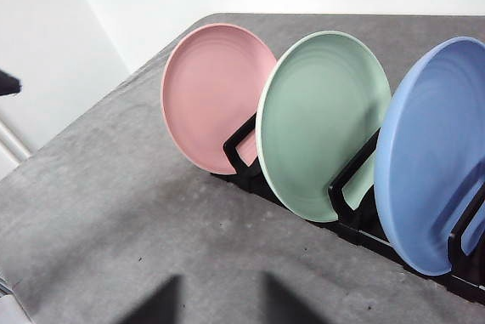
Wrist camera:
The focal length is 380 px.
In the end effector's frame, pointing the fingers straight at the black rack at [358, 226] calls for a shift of 148 millimeters right and 111 millimeters down.
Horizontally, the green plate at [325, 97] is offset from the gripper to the right.
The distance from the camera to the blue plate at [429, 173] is 355 millimeters.
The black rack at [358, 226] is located 326 millimeters from the end effector's fingertips.
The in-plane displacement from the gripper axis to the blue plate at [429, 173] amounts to 192 millimeters right and 39 millimeters down.
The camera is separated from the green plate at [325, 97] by 425 millimeters.
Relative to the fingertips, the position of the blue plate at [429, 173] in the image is higher.
